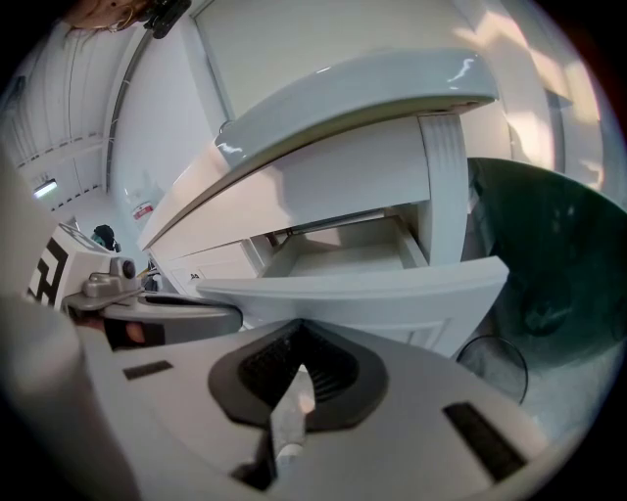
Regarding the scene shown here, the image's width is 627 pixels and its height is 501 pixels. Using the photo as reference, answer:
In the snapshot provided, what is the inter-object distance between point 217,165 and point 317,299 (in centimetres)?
18.0

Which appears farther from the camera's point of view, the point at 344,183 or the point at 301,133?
the point at 344,183

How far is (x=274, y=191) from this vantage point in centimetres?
17.2

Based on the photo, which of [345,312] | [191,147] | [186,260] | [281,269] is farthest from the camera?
[191,147]

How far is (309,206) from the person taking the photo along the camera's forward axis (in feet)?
0.563

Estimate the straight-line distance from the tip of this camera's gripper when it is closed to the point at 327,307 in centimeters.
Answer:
2.4

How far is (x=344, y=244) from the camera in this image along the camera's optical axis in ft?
0.993

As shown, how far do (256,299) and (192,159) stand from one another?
3.508 ft

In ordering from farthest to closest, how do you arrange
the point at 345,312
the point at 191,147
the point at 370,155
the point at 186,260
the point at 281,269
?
1. the point at 191,147
2. the point at 186,260
3. the point at 281,269
4. the point at 370,155
5. the point at 345,312

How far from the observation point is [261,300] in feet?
0.381

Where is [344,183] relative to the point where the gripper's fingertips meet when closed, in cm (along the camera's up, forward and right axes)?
(12.2, 3.7, 4.4)

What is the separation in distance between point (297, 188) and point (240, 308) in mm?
139

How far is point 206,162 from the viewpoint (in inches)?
5.63

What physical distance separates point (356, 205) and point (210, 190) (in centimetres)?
19.3

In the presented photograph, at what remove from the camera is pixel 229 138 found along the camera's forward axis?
0.121m

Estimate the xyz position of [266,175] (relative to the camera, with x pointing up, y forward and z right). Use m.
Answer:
(0.088, 0.162, -0.050)

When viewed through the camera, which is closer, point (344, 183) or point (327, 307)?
point (327, 307)

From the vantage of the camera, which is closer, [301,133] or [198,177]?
[301,133]

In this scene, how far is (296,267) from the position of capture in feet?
0.967

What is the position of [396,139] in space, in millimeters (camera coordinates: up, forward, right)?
(100, 105, 79)

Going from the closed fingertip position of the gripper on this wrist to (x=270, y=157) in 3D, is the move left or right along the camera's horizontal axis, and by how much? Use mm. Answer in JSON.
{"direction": "left", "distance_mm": 34}

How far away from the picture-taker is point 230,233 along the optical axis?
23.7 cm

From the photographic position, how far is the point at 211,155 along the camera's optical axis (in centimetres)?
13.6

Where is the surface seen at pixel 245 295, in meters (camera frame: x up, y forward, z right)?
(-0.039, 0.120, -0.055)

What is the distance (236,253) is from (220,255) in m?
0.052

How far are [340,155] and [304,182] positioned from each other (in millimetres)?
48
